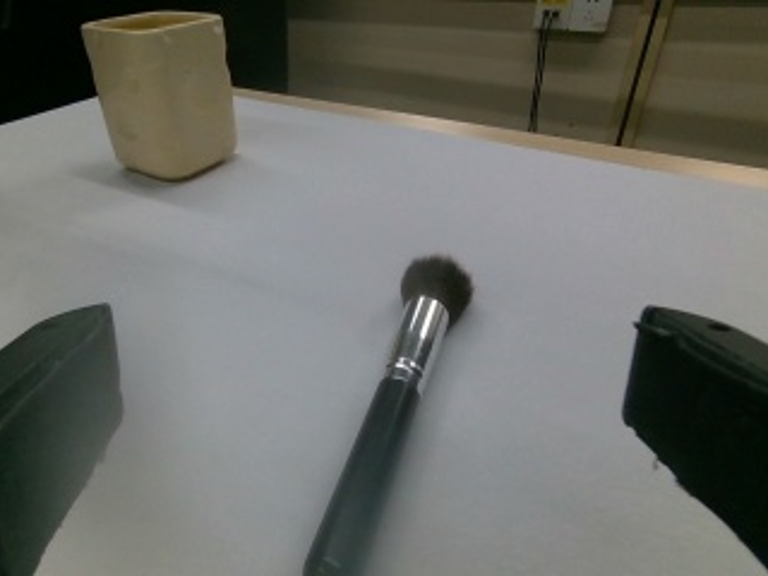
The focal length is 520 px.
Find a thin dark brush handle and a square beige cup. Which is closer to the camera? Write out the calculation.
Thin dark brush handle: pixel (339, 546), depth ≈ 15.0 cm
Square beige cup: pixel (157, 51), depth ≈ 34.7 cm
Depths: 15.0 < 34.7
Closer to the camera: thin dark brush handle
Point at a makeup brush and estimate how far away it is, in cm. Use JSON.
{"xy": [435, 282], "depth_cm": 23.9}
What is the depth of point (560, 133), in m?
1.410
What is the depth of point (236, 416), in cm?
20.8
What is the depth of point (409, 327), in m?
0.222
